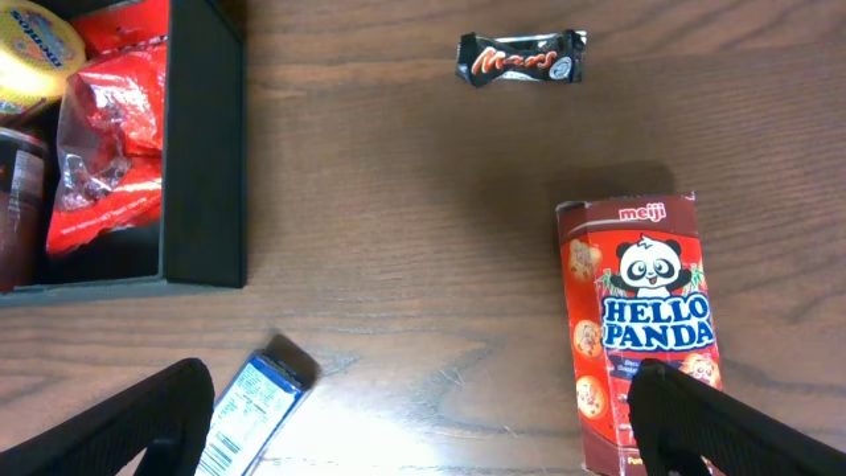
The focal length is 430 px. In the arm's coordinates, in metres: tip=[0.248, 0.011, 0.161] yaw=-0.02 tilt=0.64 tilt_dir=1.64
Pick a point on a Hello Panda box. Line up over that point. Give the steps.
Hello Panda box: at (636, 288)
Spot straight below the gripper: (438, 350)
Error right in the picture: about 0.104 m
Error up in the picture: about 0.033 m
Picture right, in the arm's axes = (cos(yaw), sin(yaw)) = (cos(-0.02), sin(-0.02)) = (1.000, -0.020)
Picture up, in the arm's axes = (-sin(yaw), cos(yaw)) = (0.020, 1.000)
Move = error right * picture right + error up * picture up = 0.104 * (1.000, -0.020) + 0.033 * (0.020, 1.000) = (0.105, 0.031) m
Goal = tip + move = (0.248, 0.011) + (0.105, 0.031) = (0.353, 0.042) m
Length of the move = sqrt(0.105^2 + 0.031^2) = 0.109 m
Lined up already (within 0.02 m)? 0.109 >= 0.02, so no
